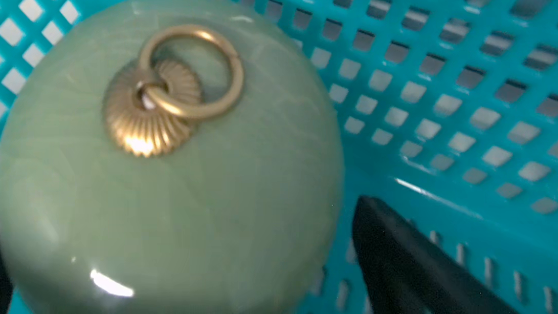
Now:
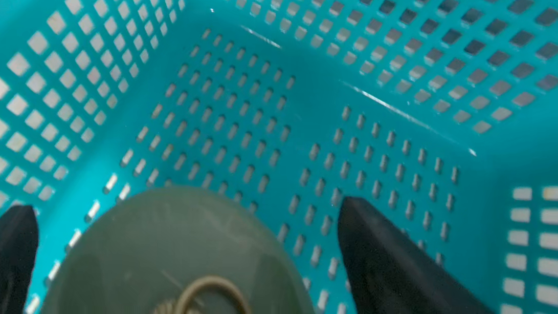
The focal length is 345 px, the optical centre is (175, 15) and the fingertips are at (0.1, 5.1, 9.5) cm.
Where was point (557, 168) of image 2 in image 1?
out of view
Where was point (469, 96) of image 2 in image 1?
[554, 178]
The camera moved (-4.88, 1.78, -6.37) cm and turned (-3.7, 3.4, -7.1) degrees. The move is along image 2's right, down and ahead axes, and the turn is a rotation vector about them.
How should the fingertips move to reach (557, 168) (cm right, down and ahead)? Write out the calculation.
Match in image 1: out of view, so can't triangulate
Estimated depth ≈ 17.5 cm
Right of the camera ≈ 19.5 cm
Down from the camera ≈ 7.2 cm
From the fingertips = (right, down, depth) − fingertips = (19.5, 7.2, 17.5) − (0.1, 5.1, 9.5) = (19.4, 2.1, 8.0) cm
Between the fingers? no
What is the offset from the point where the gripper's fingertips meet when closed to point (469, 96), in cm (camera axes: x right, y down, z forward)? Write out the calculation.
Match in image 1: (554, 178)
Lens distortion: small
With the camera's turn undone = (554, 178) rotated by (3.7, -3.4, 7.1) degrees = (482, 183)
Parallax in y = 183 − 96 = 87 px
Pixels from centre = 183 − 15 = 168 px
Depth = (focal length × move down − pixels from centre × move ahead) ÷ parallax = (345 × 1.78 − 168 × (-6.37)) ÷ 87 = (614.1 − (-1070.16)) ÷ 87 = 1684.26 ÷ 87 = 19.4 cm
Right of the camera ≈ 16.6 cm
Down from the camera ≈ 4.2 cm
From the fingertips = (right, down, depth) − fingertips = (16.6, 4.2, 19.4) − (0.1, 5.1, 9.5) = (16.5, -0.9, 9.9) cm
Between the fingers? no
